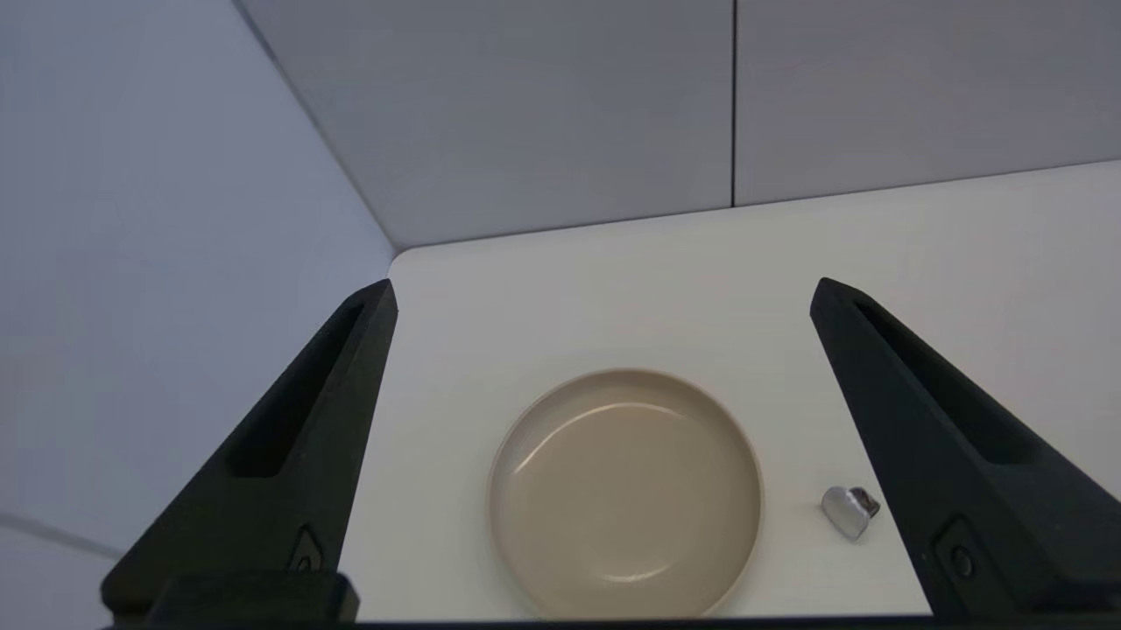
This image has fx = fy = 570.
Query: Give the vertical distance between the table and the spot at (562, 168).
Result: Around 8.3 cm
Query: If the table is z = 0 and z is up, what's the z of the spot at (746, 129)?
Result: Around 9.9 cm
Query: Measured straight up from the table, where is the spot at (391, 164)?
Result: Around 12.1 cm
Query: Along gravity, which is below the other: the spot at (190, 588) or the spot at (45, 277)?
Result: The spot at (45, 277)
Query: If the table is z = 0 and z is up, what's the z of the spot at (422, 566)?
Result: Around 0.0 cm
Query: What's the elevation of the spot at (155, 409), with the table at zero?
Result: Around 14.4 cm
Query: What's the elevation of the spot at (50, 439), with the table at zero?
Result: Around 19.0 cm
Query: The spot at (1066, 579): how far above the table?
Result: Around 37.1 cm
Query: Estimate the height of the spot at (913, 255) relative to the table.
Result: Around 0.0 cm
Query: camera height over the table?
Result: Around 44.5 cm
